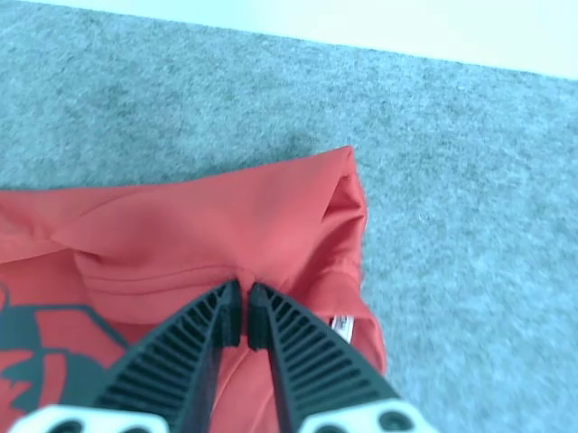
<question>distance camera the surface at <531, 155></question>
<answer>0.214 meters</answer>
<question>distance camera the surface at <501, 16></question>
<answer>0.244 meters</answer>
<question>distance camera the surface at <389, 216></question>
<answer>0.206 meters</answer>
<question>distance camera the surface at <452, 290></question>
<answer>0.191 meters</answer>
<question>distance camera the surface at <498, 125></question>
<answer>0.222 meters</answer>
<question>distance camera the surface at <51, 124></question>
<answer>0.239 meters</answer>
